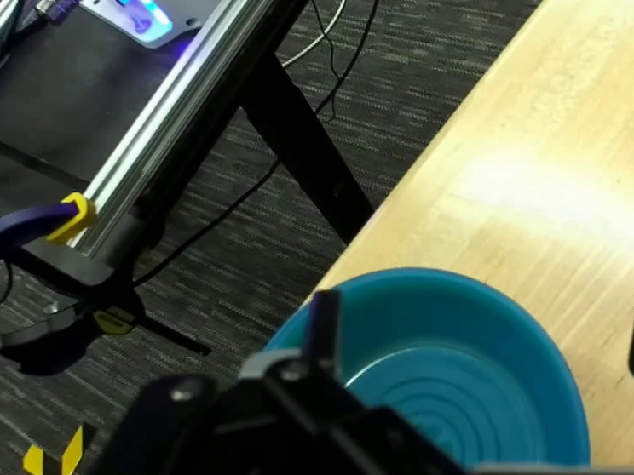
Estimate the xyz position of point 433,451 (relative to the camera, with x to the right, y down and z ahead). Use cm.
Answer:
(1.7, 3.1, 8.7)

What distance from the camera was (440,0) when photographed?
1.633m

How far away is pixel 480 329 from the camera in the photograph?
8.57 inches

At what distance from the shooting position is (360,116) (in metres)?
1.566

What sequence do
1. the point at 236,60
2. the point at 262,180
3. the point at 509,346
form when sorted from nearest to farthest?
the point at 509,346
the point at 236,60
the point at 262,180

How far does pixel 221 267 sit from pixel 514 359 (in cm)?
134.0

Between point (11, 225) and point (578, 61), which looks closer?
point (578, 61)

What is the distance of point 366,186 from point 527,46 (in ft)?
3.761

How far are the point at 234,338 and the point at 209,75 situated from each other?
3.166 feet

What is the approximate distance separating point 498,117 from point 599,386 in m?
0.142

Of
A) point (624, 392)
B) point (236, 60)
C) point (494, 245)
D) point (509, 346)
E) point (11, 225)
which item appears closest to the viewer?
point (509, 346)

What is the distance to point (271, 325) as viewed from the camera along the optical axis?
4.594ft

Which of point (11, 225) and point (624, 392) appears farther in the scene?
point (11, 225)

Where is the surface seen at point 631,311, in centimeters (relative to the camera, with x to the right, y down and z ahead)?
(13.2, 3.1, 25.1)

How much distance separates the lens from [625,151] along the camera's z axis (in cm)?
28.1

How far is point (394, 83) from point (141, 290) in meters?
0.810

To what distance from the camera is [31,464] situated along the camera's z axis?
148.6 cm

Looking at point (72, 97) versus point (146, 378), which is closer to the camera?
point (72, 97)

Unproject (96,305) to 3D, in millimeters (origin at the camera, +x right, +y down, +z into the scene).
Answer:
(-190, 59, 564)

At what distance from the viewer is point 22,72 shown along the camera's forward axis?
24.91 inches

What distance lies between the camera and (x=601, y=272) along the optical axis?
0.263 meters

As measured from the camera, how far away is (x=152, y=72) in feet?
1.866

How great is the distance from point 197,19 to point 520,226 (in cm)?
39.4
